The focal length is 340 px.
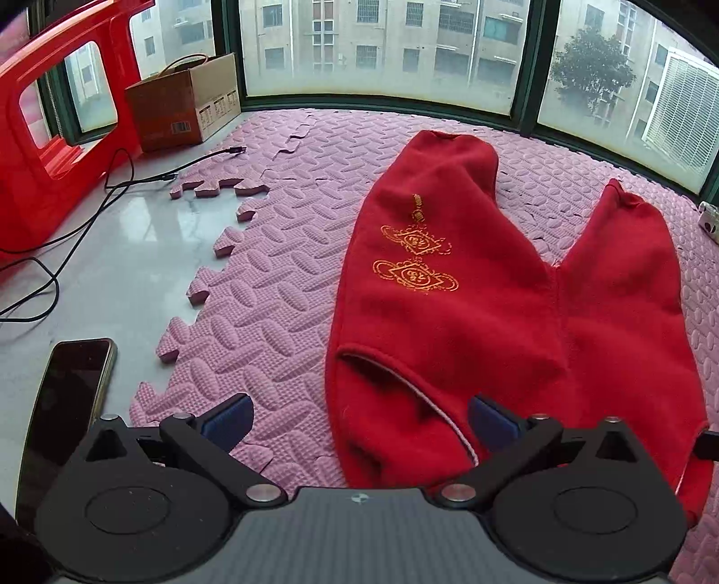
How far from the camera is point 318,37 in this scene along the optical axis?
1.569ft

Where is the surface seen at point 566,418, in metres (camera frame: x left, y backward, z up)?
(-0.120, -0.163, -0.060)

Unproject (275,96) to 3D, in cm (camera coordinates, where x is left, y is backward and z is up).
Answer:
(18.2, -57.8, 46.4)

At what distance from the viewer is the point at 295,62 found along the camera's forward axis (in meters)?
0.53

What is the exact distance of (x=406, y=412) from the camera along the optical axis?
167mm

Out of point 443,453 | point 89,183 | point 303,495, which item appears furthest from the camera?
point 89,183

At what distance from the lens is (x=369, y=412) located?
16.3 centimetres

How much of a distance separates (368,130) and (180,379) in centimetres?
43.4

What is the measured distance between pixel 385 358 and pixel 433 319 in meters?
0.04

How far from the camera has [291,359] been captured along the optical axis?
0.655 feet

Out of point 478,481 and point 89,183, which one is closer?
point 478,481

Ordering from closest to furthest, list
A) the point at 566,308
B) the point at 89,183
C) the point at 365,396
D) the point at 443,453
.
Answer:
the point at 443,453 → the point at 365,396 → the point at 566,308 → the point at 89,183

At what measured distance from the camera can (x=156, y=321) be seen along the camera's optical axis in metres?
0.23

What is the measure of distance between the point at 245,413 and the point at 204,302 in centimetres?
14.8

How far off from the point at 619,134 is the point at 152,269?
0.88m

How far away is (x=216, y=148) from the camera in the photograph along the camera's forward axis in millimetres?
427

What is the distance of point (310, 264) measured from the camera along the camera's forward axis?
0.25m

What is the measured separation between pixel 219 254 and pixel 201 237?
44 millimetres

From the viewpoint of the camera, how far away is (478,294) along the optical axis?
226 millimetres

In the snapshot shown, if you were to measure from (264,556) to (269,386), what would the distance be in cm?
14.8

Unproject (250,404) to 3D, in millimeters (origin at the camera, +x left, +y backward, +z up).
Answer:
(46, -131, -37)

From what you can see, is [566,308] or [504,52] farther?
[504,52]
